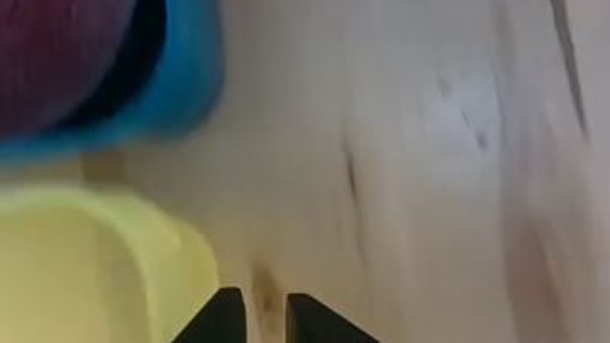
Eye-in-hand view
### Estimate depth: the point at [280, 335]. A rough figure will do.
15 cm.

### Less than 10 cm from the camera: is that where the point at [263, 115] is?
No.

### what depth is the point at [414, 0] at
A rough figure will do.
14 cm.

